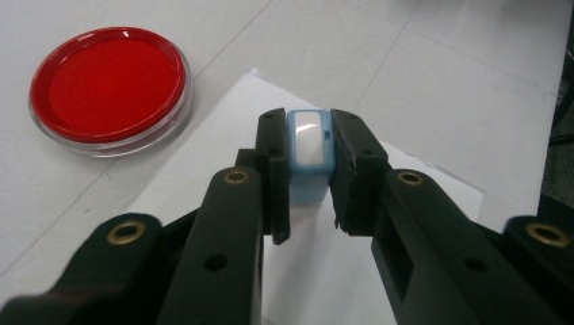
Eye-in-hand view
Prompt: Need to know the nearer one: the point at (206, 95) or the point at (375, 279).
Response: the point at (375, 279)

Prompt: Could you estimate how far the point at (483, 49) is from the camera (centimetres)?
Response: 20 centimeters

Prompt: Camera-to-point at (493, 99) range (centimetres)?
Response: 18 centimeters

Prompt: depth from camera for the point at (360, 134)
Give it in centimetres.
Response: 10 centimeters

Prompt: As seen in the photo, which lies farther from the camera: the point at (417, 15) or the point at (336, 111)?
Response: the point at (417, 15)

